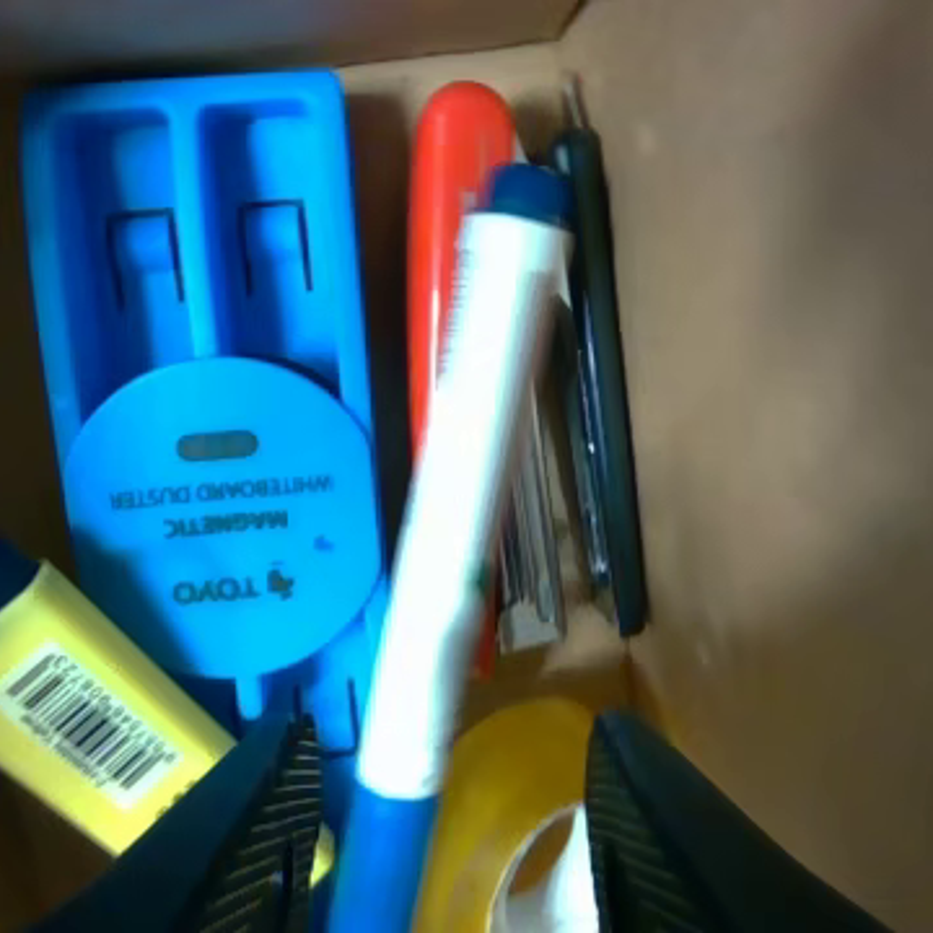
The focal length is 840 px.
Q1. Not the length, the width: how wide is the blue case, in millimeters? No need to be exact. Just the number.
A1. 50

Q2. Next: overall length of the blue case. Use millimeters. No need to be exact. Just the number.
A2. 106

